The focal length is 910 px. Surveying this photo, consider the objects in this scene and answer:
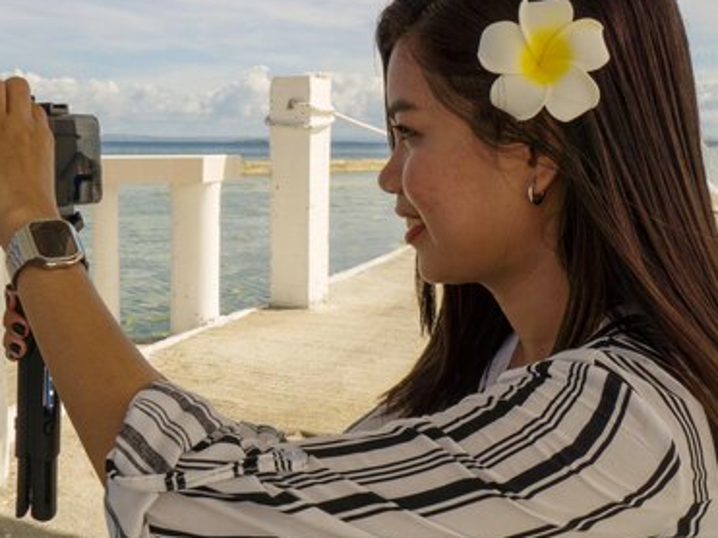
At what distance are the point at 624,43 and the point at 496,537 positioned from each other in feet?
1.83

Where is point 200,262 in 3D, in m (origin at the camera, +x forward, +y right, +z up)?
(5.42, -0.96, 0.04)

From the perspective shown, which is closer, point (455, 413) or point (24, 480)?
point (455, 413)

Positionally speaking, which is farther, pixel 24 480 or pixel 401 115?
pixel 24 480

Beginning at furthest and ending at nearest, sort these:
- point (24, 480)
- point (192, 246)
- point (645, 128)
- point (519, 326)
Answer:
point (192, 246) → point (24, 480) → point (519, 326) → point (645, 128)

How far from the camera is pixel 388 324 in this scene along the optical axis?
5602 millimetres

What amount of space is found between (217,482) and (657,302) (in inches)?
20.0

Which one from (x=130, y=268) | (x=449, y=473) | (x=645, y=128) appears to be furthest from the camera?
(x=130, y=268)

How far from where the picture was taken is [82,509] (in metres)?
2.78

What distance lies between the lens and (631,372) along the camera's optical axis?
95 cm

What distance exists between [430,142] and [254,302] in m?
6.87

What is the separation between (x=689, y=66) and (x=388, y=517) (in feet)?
2.13

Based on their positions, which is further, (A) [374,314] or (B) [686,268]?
(A) [374,314]

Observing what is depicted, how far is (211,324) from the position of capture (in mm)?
5425

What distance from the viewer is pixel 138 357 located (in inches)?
39.4

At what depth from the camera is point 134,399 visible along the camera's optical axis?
938mm

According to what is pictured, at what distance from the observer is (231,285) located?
9106mm

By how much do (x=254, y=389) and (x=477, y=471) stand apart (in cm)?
331

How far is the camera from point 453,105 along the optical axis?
1.09 metres

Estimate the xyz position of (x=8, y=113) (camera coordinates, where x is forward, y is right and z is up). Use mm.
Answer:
(1097, -434, 193)

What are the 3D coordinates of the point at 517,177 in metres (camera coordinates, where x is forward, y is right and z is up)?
(1.10, 0.19, 0.11)

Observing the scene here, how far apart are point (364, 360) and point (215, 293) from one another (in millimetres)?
1282

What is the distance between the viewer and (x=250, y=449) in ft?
3.04
